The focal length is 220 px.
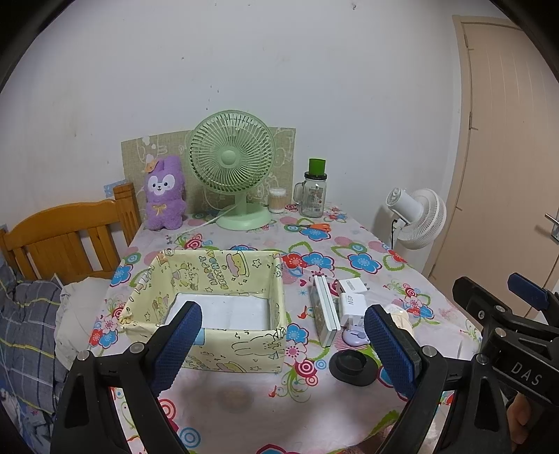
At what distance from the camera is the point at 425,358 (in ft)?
0.200

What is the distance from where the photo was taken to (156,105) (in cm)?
48.4

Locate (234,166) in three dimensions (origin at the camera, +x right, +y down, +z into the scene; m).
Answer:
(-0.108, -0.179, 0.467)

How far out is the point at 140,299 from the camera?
23.3 centimetres

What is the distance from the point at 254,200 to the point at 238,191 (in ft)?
0.735

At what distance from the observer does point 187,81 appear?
0.476 m

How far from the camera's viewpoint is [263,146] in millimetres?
465

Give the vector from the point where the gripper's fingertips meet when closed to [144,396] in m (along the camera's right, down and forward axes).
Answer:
(-0.042, 0.012, -0.088)

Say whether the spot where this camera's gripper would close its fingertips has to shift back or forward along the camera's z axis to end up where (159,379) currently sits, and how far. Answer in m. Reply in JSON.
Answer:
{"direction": "back", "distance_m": 0.069}

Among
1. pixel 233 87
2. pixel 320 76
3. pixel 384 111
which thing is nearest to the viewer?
pixel 233 87

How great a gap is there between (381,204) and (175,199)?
34.78 inches

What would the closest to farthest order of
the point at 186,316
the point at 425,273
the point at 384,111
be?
the point at 186,316, the point at 384,111, the point at 425,273

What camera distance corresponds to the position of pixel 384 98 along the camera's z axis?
2.221 feet

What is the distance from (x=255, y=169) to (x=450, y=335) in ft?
1.802

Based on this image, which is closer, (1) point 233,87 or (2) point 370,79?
(1) point 233,87

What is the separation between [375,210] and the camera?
95.4 centimetres

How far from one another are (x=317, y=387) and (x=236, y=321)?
15.8 cm

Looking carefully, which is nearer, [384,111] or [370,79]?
[370,79]

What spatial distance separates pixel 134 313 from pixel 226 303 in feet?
0.529

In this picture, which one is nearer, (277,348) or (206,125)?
(277,348)

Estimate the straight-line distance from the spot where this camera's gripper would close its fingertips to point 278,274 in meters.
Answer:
0.153

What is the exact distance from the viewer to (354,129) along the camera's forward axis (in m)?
0.722

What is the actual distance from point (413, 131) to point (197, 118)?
94.7cm

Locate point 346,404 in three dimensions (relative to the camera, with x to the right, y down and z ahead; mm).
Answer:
(81, 201, 206)

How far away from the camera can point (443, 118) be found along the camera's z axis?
0.791 m

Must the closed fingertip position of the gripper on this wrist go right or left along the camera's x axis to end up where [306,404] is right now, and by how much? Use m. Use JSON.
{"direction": "right", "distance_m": 0.031}

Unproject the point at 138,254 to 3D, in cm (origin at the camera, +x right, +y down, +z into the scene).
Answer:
(-37.0, 2.8, 46.7)
